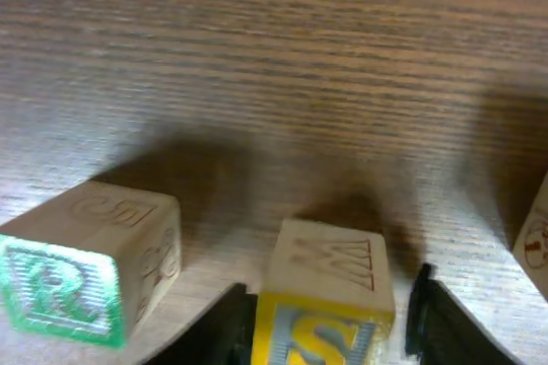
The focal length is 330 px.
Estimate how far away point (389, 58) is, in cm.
7.8
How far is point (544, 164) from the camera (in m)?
0.084
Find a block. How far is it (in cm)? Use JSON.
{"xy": [86, 252], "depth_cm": 7.2}
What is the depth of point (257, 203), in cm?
9.7
